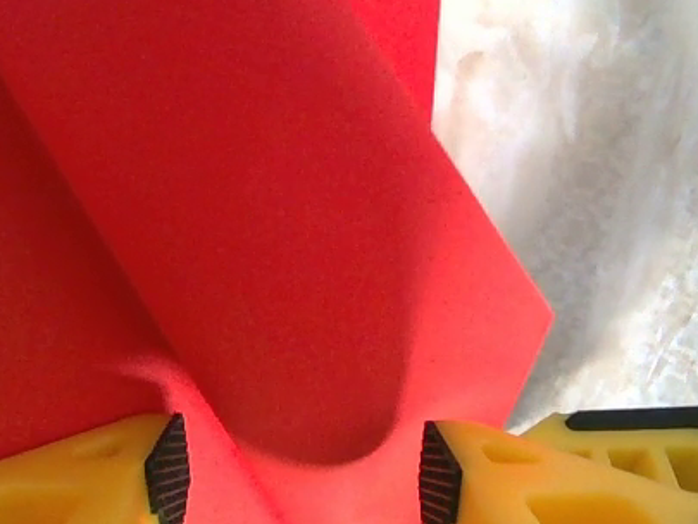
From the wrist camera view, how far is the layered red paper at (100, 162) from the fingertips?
approx 0.049 m
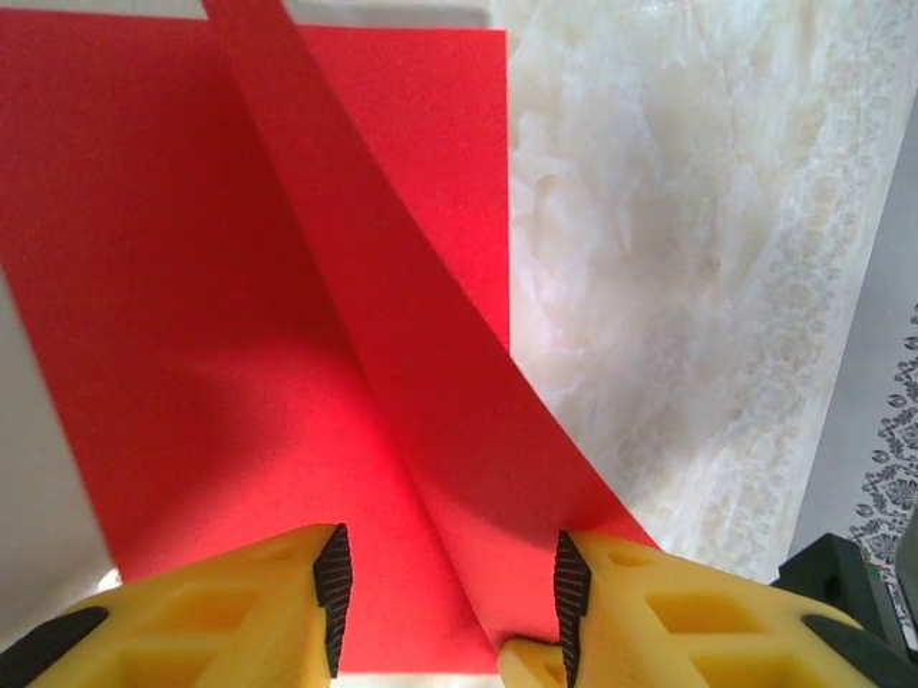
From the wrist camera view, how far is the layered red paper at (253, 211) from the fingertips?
approx 0.067 m
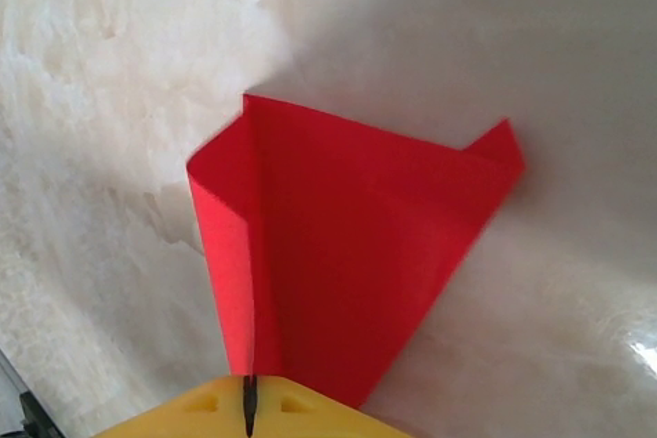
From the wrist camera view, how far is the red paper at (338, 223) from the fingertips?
approx 0.051 m
